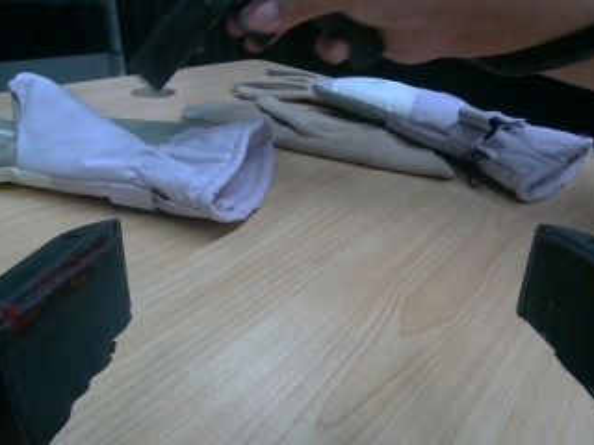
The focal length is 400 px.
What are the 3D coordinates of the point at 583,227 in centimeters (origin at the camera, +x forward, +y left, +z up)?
(27.1, -19.0, -0.3)

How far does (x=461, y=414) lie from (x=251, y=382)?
7.7 cm

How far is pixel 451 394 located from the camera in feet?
0.505

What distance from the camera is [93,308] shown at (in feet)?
0.243

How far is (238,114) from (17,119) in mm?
172

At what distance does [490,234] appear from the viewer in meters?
0.253

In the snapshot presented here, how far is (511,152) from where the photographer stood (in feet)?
0.971

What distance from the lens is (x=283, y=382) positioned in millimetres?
151

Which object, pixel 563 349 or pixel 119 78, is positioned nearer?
pixel 563 349

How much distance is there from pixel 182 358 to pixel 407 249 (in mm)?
138

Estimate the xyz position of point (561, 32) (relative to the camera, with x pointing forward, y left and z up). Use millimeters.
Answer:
(215, -139, 100)

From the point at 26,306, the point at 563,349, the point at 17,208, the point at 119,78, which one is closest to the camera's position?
the point at 26,306

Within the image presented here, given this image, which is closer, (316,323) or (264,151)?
(316,323)

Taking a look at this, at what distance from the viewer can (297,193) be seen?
0.279 m

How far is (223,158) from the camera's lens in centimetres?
23.0

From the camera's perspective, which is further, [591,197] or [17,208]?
[591,197]

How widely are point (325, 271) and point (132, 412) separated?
11.0 centimetres

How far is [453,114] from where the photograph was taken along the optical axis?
1.078 ft

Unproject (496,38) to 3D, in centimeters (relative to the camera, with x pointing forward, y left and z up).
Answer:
(22.4, -11.0, 10.2)

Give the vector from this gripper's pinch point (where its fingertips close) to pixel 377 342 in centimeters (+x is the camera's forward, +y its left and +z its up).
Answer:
(5.9, -2.8, -4.3)

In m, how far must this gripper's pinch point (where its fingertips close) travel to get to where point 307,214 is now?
0.144

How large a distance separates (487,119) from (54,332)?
12.45 inches

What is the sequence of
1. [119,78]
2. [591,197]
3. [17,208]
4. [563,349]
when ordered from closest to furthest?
[563,349], [17,208], [591,197], [119,78]

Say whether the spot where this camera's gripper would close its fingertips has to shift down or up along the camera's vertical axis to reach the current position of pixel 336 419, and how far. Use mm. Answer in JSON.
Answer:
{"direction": "down", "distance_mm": 61}

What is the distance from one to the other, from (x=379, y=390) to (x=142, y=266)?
4.97 inches

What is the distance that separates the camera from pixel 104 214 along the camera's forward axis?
23.7cm

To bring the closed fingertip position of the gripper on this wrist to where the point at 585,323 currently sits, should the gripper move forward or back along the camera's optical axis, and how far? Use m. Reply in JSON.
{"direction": "back", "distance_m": 0.040}
